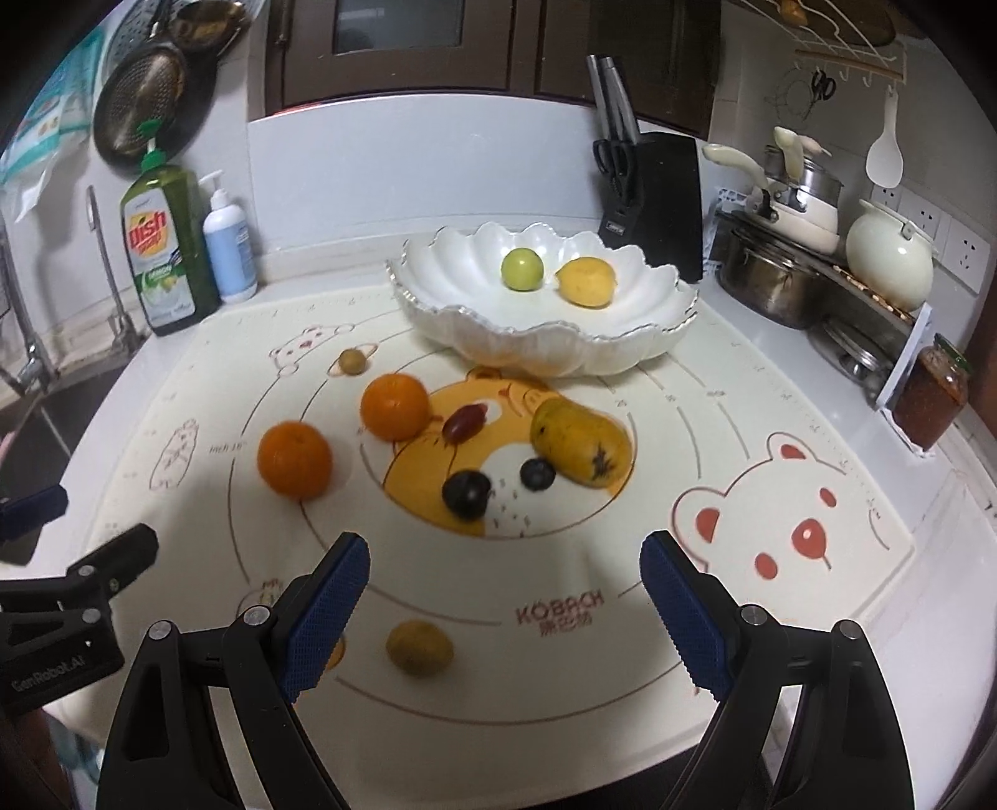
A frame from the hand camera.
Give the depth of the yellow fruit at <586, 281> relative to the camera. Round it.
I'd estimate 36 cm.
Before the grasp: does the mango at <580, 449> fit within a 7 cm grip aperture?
yes
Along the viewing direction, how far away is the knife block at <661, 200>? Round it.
Somewhere near 42 cm.
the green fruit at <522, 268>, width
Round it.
Best guess: 5 cm.
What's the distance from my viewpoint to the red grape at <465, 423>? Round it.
I'd estimate 25 cm.
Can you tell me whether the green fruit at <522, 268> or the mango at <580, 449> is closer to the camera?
That's the mango.
